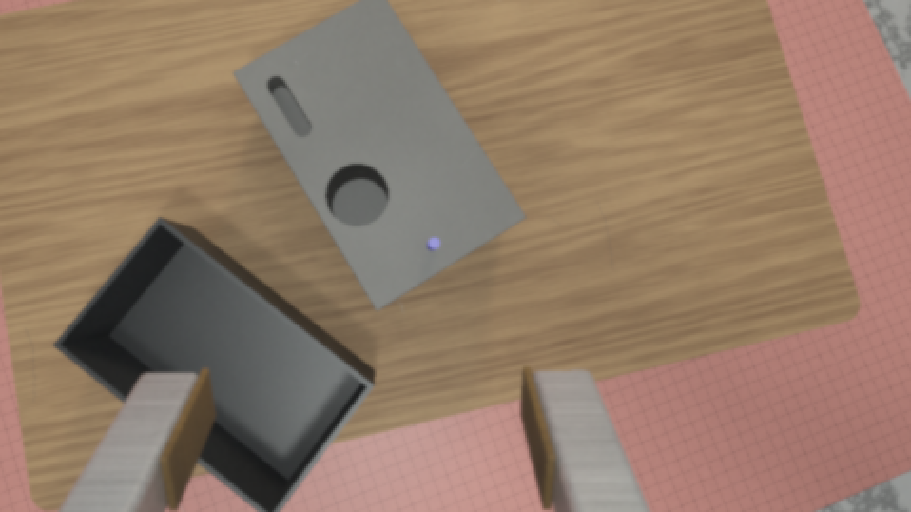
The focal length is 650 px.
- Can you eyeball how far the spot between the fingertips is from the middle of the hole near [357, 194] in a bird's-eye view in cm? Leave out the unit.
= 7.5
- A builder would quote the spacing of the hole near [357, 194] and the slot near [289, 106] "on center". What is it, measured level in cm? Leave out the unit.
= 6.4
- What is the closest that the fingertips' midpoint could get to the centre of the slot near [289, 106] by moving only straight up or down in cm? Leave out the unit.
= 13.5
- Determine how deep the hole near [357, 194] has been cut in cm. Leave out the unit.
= 5.3
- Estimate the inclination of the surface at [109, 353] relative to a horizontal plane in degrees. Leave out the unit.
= 90
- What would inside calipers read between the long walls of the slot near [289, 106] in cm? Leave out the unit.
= 1.1
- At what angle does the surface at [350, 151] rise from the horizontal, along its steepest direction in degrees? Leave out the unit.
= 0
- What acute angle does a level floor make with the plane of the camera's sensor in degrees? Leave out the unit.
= 7
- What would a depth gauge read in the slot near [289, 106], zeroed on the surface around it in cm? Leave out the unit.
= 2.0
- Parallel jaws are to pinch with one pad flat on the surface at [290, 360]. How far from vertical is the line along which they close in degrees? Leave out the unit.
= 0
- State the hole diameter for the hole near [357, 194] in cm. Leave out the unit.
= 3.6
